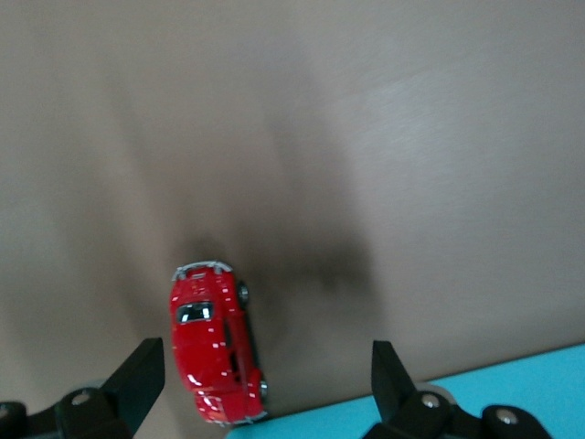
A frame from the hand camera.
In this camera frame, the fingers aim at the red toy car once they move down.
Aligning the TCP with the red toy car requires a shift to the left.
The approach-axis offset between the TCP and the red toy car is 32mm.
